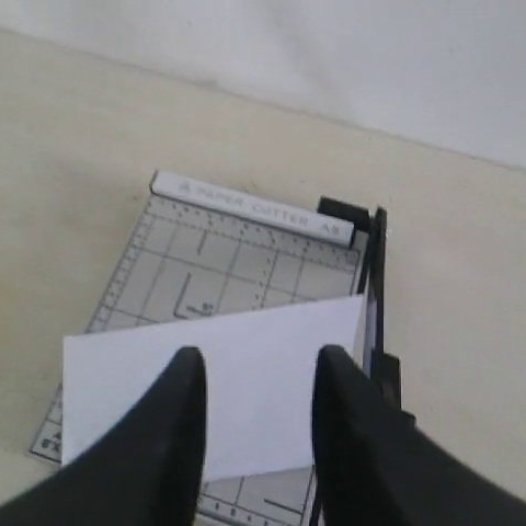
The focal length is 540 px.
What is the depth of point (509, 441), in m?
0.383
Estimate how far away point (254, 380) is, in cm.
36.1
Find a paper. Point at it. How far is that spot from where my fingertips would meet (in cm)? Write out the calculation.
Where the fingertips would meet: pixel (260, 383), depth ≈ 12.0 cm
Paper: pixel (261, 353), depth ≈ 37.0 cm
Ahead = object depth - fingertip depth = 37.0 - 12.0 = 25.0 cm
Right of the fingertips ≈ -0.1 cm
Down from the fingertips ≈ 4.6 cm
Distance = sqrt(ahead^2 + right^2 + down^2) = sqrt(25.0^2 + (-0.1)^2 + 4.6^2) = 25.4 cm
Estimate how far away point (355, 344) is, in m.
0.415
